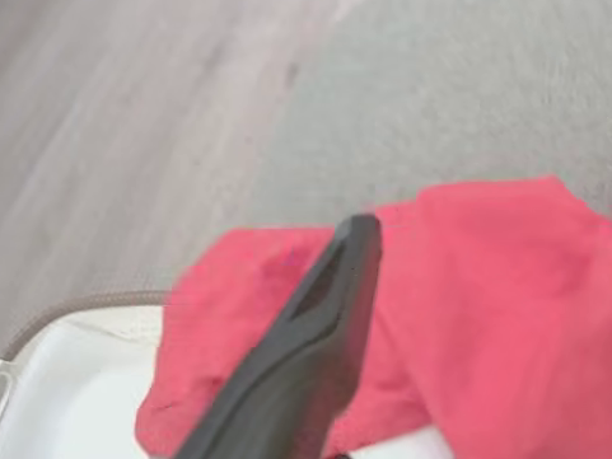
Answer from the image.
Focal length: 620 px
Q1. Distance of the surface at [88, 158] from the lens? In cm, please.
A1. 103.4 cm.

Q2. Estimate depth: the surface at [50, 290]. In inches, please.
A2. 36.7 in.

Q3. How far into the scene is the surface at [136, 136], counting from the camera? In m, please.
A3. 1.001 m.

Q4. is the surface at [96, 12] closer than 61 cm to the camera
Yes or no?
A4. No.

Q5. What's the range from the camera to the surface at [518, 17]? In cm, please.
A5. 24.5 cm.

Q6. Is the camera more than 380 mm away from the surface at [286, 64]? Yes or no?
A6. Yes.

